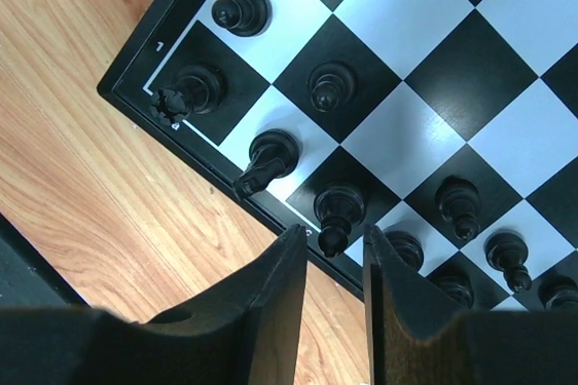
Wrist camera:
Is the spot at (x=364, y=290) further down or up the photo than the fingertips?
down
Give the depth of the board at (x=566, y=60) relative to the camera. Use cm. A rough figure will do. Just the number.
14
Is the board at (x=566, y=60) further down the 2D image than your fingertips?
no
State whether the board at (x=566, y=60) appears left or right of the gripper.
right
